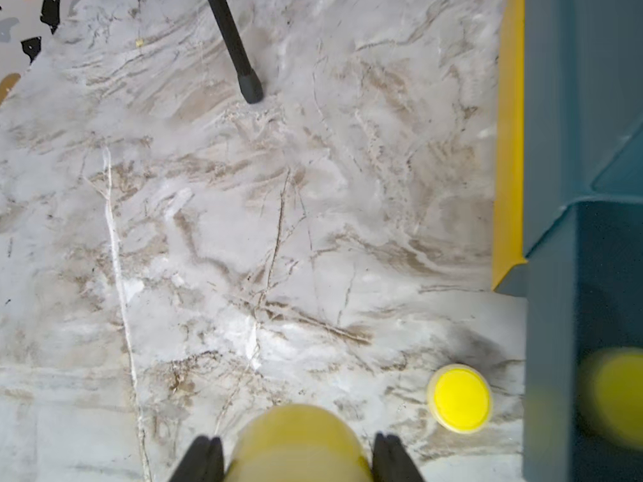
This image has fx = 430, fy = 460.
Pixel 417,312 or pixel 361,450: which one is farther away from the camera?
Pixel 417,312
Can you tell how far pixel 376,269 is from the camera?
30.9 cm
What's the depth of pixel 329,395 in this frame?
28.9 cm
